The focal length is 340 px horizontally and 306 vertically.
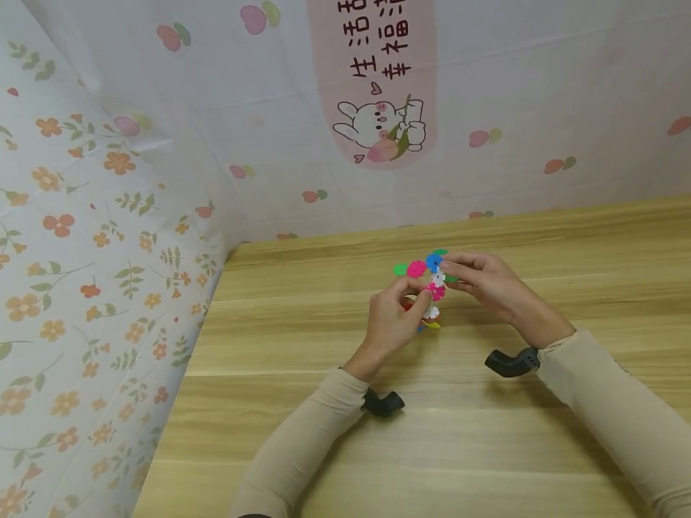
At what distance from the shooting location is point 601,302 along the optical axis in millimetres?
536

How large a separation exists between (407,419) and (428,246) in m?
0.368

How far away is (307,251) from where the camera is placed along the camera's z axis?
764 millimetres

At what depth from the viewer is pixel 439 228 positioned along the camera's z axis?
0.725 meters

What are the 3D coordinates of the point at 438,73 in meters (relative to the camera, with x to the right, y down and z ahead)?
(0.128, -0.284, 0.468)

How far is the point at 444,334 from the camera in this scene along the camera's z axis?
56.1cm

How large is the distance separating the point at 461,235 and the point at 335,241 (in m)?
0.271

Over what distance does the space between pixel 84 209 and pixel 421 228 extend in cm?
59.5

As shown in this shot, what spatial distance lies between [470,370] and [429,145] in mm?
406

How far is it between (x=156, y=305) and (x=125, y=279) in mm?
82

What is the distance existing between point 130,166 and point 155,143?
0.057 meters

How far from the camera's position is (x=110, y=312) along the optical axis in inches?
20.09

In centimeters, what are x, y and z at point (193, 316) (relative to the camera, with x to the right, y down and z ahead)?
(-30.2, 12.8, 66.8)

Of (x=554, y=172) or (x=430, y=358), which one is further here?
(x=554, y=172)

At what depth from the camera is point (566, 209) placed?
26.41 inches

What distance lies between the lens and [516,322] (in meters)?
0.428

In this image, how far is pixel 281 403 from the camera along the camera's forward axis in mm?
550

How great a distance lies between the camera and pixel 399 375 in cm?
52.0

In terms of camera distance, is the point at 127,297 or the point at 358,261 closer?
the point at 127,297

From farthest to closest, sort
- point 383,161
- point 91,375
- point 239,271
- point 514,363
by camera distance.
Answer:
point 239,271, point 383,161, point 91,375, point 514,363

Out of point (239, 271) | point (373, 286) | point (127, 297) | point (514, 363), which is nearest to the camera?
point (514, 363)

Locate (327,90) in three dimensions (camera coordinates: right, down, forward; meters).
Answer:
(-0.027, -0.279, 0.504)

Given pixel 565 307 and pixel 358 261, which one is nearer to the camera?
pixel 565 307
